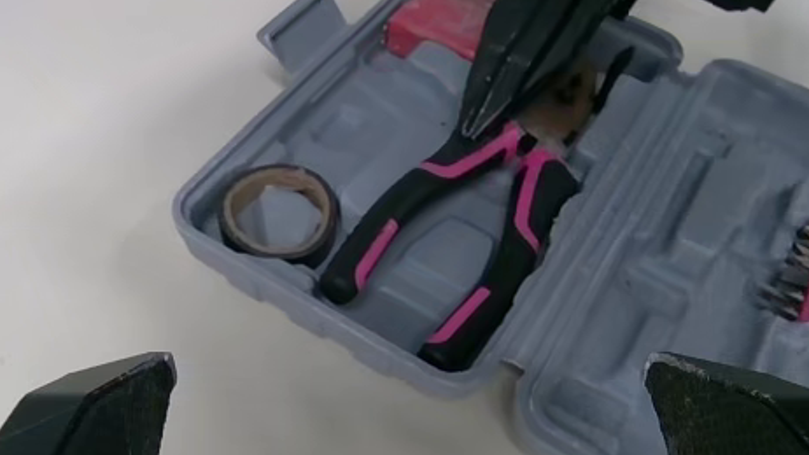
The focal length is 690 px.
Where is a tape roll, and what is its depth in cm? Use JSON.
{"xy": [291, 179], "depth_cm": 24.9}
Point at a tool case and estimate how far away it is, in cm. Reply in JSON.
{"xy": [704, 170], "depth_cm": 26.1}
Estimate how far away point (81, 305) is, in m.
0.232
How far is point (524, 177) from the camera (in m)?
0.248
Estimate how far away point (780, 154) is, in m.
0.273
